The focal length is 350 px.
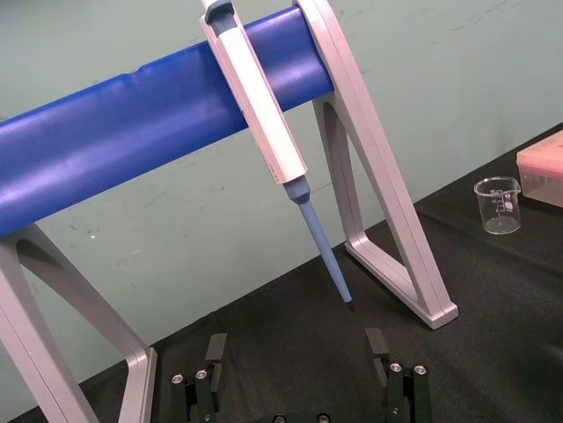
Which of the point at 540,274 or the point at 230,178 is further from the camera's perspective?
the point at 230,178

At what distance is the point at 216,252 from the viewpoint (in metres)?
0.681

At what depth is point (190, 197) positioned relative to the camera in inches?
25.06

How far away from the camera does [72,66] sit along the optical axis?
0.536 metres

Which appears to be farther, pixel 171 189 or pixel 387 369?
pixel 171 189

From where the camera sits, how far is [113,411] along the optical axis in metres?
0.333

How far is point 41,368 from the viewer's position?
0.791 feet

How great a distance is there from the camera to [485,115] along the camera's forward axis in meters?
0.777

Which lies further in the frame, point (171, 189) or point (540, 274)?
point (171, 189)

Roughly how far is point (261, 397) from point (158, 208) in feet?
1.427

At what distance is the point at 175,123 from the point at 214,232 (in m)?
0.438

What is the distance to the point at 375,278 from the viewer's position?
345mm

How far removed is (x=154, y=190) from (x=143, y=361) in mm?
329

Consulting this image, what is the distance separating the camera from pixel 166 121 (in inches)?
9.61

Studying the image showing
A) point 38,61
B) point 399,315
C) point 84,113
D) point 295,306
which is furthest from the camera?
point 38,61

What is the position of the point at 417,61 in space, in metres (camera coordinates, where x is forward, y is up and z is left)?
(0.686, 0.297, -0.263)

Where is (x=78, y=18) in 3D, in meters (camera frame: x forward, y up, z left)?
(0.523, 0.292, 0.311)

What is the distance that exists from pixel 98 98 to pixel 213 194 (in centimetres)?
41.2

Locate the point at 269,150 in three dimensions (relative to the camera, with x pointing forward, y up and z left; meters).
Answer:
(0.217, 0.038, 0.009)

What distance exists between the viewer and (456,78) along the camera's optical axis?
2.377 feet

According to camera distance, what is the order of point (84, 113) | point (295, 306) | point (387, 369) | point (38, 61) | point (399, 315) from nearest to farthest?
point (387, 369) < point (84, 113) < point (399, 315) < point (295, 306) < point (38, 61)

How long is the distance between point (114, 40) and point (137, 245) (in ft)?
1.127

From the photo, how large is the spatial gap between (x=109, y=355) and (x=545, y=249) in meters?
0.724
